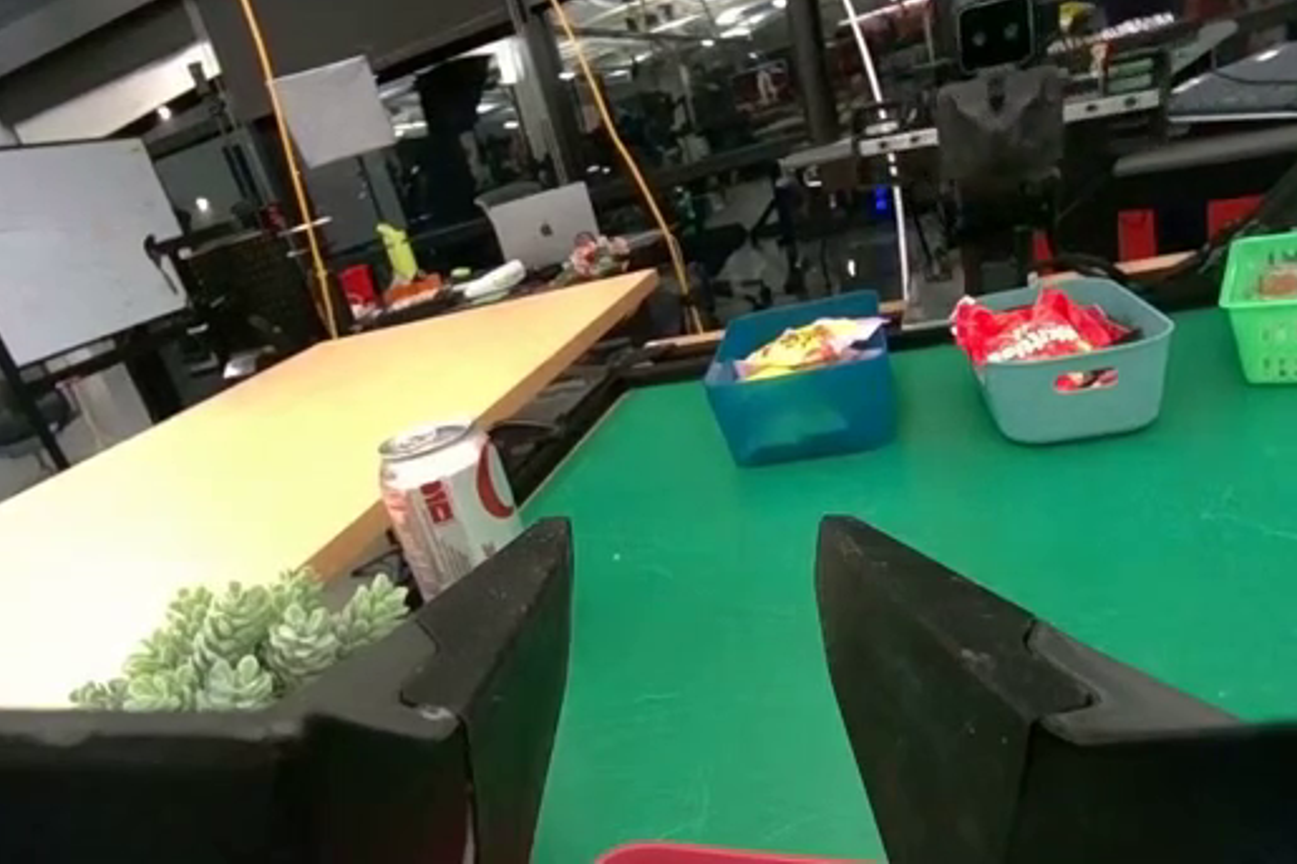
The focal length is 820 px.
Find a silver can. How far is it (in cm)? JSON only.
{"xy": [447, 487], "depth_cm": 42.0}
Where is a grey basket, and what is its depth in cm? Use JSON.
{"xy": [1043, 414], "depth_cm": 48.2}
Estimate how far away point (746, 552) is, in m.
0.48
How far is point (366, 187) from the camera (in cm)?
290.1
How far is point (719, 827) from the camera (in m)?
0.30
